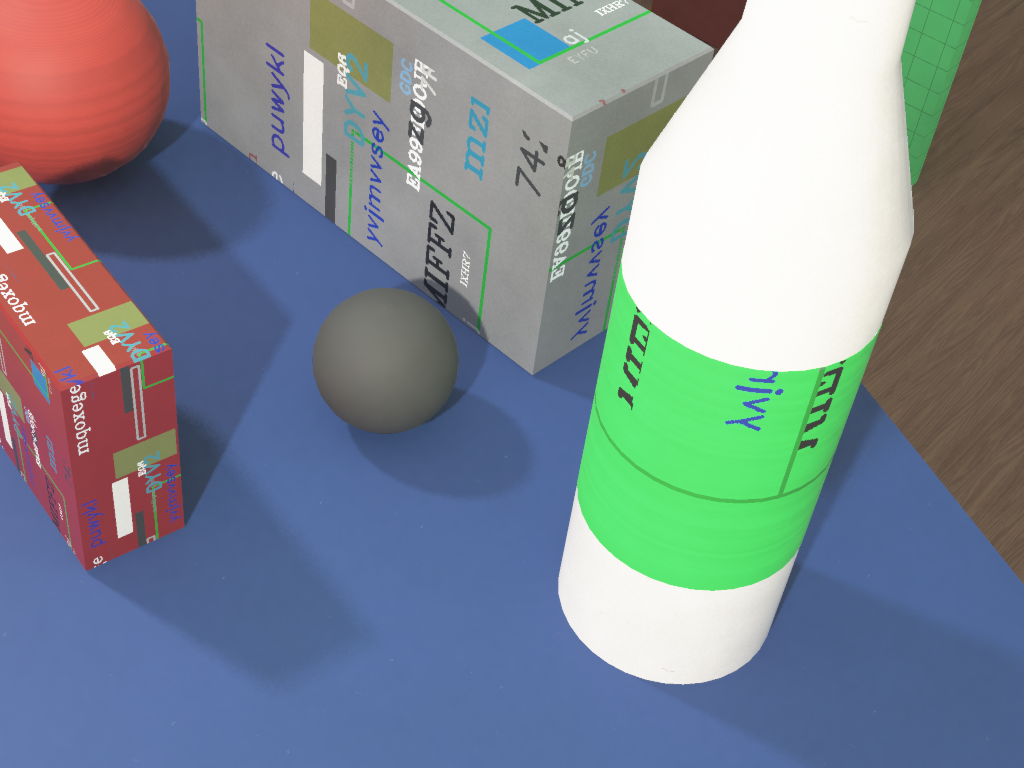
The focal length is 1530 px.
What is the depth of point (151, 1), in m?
0.615
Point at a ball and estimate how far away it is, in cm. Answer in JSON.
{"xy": [385, 360], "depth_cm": 42.8}
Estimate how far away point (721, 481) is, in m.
0.348
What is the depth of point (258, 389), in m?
0.466
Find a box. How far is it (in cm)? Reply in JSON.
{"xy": [82, 385], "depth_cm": 36.5}
